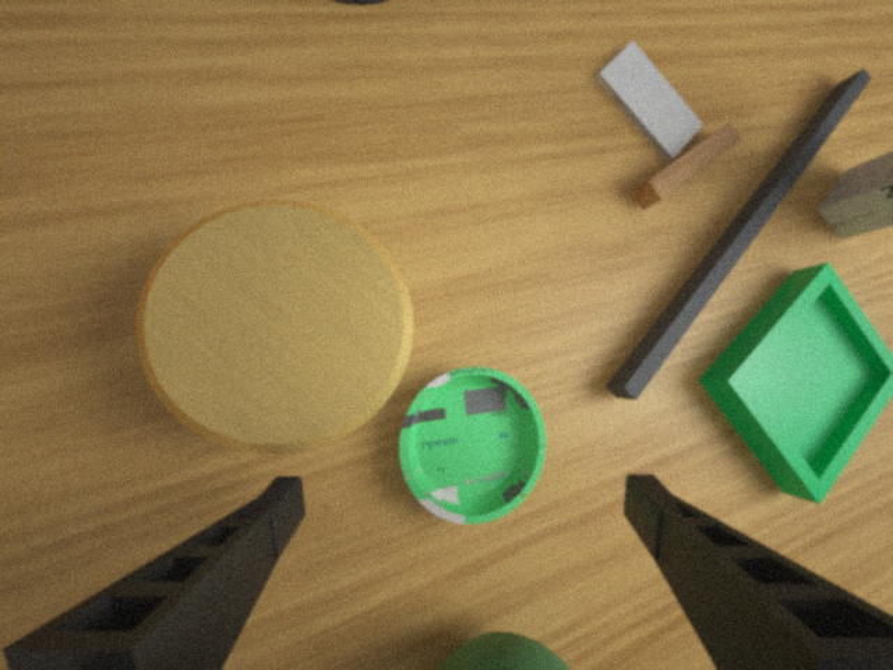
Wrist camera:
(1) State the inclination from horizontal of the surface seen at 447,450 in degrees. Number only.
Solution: 0
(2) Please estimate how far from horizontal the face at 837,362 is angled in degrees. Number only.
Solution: 0
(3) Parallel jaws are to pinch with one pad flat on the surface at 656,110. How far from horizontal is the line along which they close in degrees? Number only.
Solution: 90
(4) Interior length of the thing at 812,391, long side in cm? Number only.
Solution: 8.5
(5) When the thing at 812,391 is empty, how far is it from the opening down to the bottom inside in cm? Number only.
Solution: 0.8
